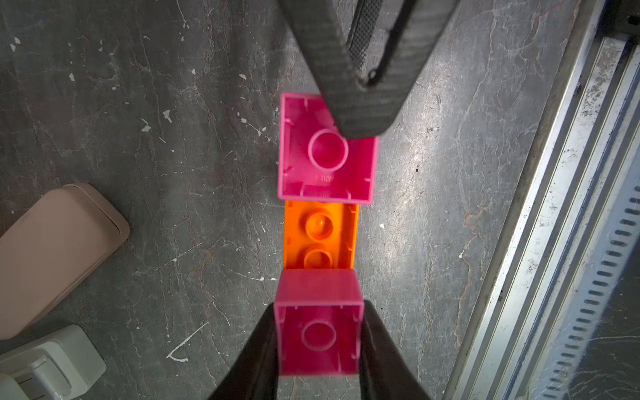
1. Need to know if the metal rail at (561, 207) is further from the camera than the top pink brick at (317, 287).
Yes.
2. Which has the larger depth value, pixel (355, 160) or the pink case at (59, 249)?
The pink case at (59, 249) is more distant.
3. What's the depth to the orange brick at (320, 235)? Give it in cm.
Depth: 9.4cm.
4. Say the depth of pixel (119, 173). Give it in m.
0.219m from the camera.
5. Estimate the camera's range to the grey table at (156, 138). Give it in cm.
Depth: 21.4cm.
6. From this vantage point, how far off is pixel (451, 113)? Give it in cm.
21.0cm or so.
